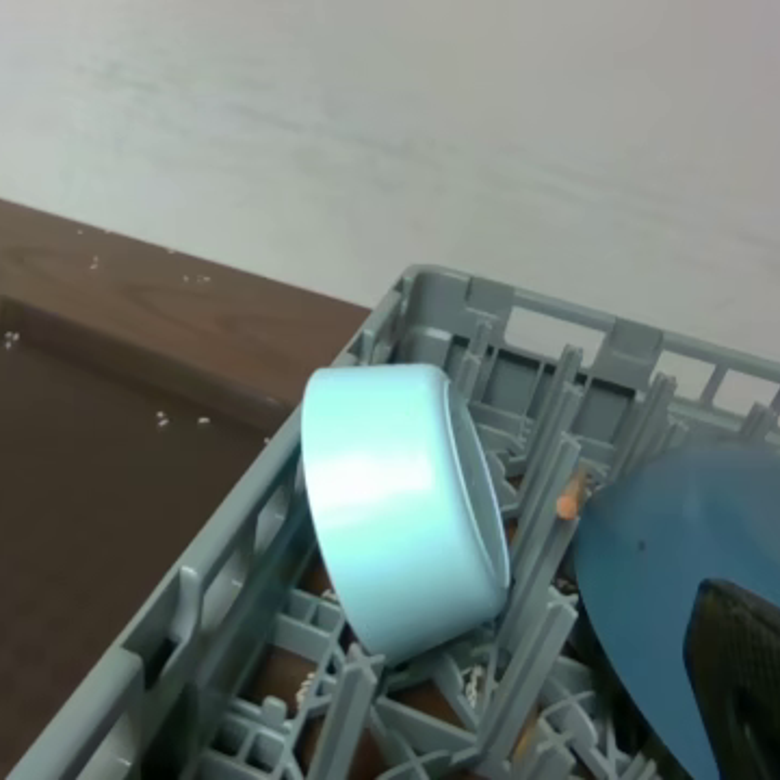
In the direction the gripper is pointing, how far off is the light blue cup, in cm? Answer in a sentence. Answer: The fingertips would draw even with the light blue cup after a forward move of 12 cm.
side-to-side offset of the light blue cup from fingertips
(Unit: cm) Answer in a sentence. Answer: The lateral shift required before the jaws line up with the light blue cup is 2 cm right.
